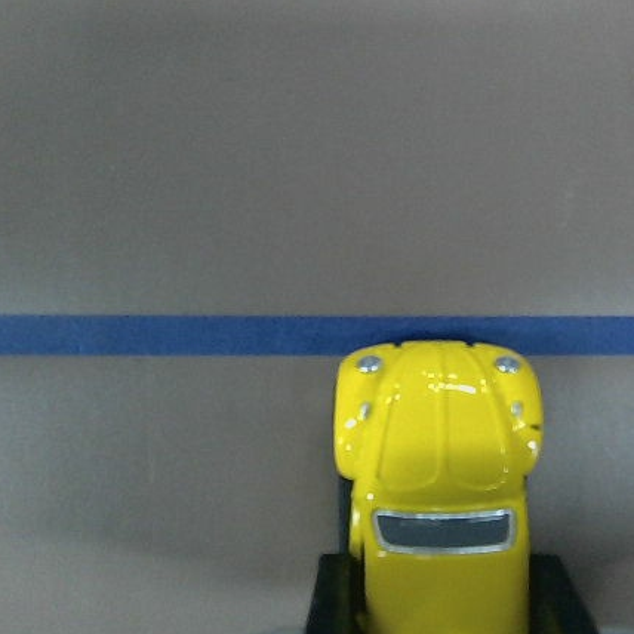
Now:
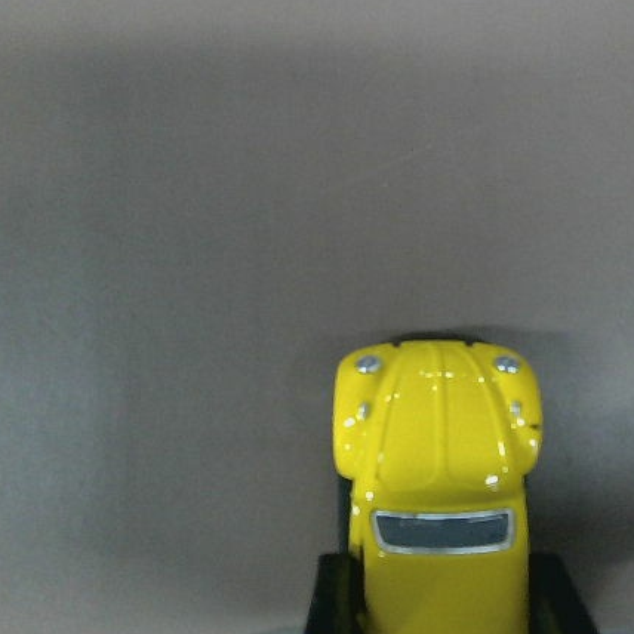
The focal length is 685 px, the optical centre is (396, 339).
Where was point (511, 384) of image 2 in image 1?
moved
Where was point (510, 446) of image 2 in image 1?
moved
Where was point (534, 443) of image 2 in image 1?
moved
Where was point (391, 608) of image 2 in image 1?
moved
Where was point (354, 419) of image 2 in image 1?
moved
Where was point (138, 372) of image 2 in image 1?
out of view
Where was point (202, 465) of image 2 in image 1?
out of view
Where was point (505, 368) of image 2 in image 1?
moved
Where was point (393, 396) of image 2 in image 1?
moved
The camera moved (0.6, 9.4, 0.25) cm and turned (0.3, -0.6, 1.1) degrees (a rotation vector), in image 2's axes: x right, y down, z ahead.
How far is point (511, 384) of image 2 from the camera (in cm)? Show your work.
Same point in image 1: it moved, so can't triangulate
Depth by eye ~ 15.0 cm
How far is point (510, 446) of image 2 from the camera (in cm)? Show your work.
Same point in image 1: it moved, so can't triangulate
Depth by eye ~ 14.4 cm
